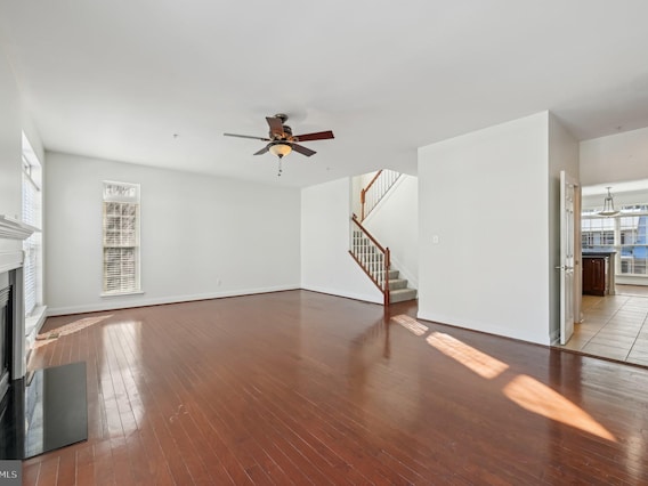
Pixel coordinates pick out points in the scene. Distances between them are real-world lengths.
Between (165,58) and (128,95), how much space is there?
0.95m

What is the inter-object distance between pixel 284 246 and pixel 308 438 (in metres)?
6.64

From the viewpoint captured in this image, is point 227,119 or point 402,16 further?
point 227,119

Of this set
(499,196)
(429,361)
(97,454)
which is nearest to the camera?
(97,454)

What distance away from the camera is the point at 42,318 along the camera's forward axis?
4.58 metres

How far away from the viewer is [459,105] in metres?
3.70

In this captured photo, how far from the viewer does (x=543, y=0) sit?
84.7 inches

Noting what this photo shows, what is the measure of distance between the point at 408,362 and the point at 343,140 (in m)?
3.30

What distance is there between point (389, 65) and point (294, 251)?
636 centimetres

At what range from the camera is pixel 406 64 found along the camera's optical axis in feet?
9.31

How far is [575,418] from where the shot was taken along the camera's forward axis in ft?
7.90

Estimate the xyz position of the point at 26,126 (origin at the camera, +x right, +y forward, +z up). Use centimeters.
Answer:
(-352, 348, 138)

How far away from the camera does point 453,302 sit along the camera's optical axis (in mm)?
4875

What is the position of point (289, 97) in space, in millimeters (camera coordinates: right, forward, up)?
(-393, 3416, 1612)

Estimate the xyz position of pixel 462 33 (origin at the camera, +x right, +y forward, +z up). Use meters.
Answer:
(1.06, 2.45, 1.61)

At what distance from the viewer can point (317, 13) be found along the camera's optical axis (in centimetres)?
220

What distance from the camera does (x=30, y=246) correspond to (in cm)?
429

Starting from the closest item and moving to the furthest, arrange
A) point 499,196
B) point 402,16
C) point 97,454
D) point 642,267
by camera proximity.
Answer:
point 97,454
point 402,16
point 499,196
point 642,267

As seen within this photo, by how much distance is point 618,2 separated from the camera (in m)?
2.20

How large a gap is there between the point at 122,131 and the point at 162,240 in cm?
266

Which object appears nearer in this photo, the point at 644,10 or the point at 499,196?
the point at 644,10

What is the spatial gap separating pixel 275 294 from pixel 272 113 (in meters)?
4.98
